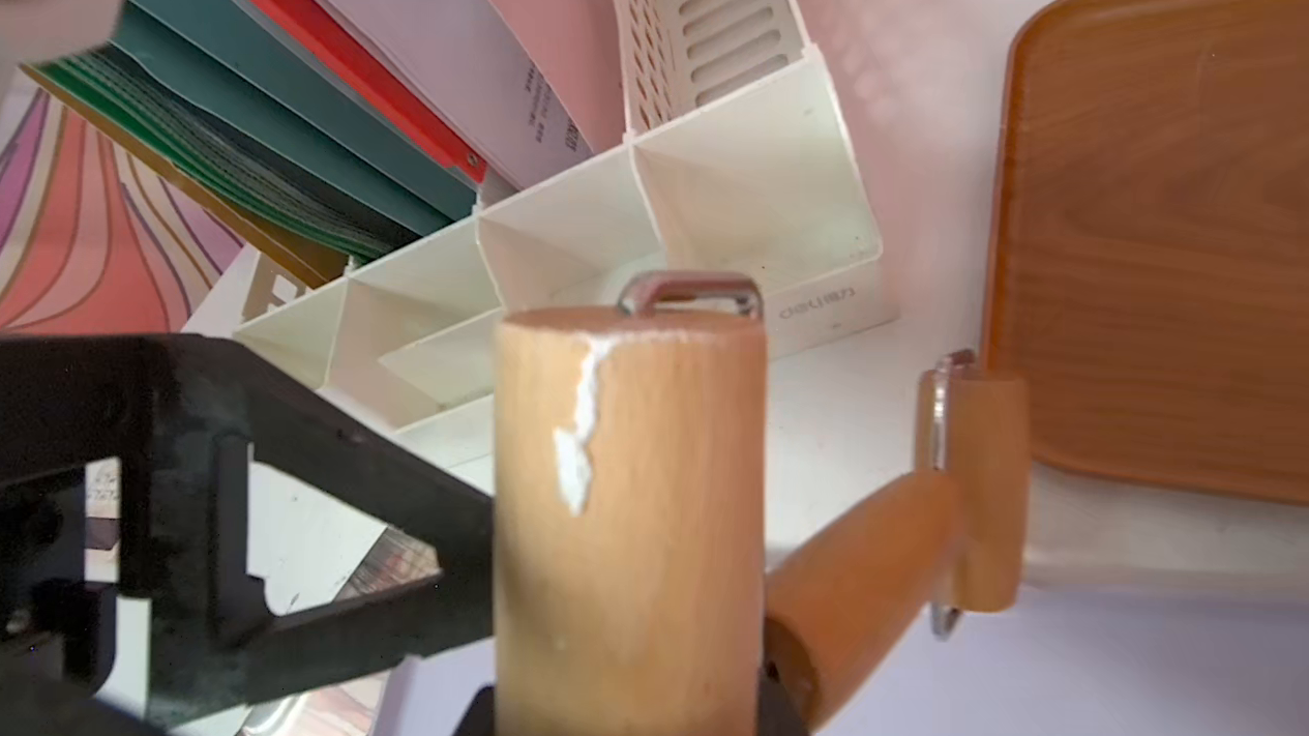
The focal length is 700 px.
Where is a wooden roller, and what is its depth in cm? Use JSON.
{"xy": [629, 398], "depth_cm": 7.3}
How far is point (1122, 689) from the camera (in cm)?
20.7
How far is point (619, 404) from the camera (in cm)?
7.3
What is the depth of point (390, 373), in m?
0.346
